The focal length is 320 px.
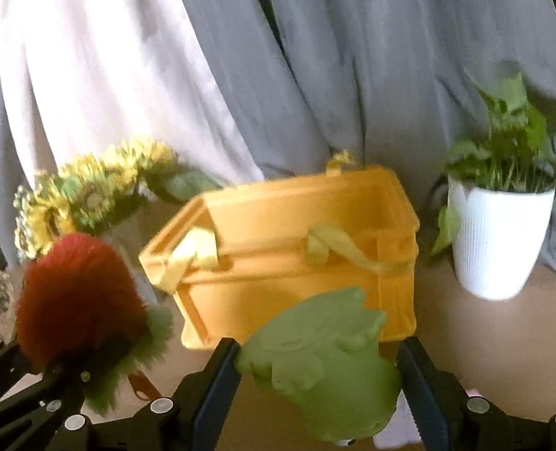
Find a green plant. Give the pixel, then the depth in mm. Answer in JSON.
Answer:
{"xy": [499, 233], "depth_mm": 282}

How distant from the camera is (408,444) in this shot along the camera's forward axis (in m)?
0.21

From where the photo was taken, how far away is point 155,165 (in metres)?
0.45

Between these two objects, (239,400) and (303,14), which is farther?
(303,14)

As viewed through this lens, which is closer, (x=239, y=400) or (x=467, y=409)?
(x=467, y=409)

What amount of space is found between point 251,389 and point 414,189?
1.150ft

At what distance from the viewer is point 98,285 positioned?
0.401 ft

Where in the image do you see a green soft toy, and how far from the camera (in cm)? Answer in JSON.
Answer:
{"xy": [324, 362], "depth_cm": 9.3}

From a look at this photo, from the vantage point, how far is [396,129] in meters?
0.39

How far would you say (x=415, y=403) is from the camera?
0.08 m

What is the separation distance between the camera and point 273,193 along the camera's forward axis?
0.45m

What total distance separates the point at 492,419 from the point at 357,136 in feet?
1.46

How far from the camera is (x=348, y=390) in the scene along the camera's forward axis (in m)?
0.09

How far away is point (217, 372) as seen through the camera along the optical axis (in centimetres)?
9.1

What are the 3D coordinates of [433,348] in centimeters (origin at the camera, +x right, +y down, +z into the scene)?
(16.7, 13.2, 29.5)

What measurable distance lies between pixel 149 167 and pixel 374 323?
42.1 centimetres

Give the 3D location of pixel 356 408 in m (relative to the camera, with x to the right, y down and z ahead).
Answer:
(0.024, 0.058, 0.086)

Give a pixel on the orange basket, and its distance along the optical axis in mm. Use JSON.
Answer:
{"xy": [294, 260], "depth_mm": 290}

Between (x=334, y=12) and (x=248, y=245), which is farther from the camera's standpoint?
(x=334, y=12)

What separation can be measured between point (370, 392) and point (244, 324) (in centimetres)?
28.1
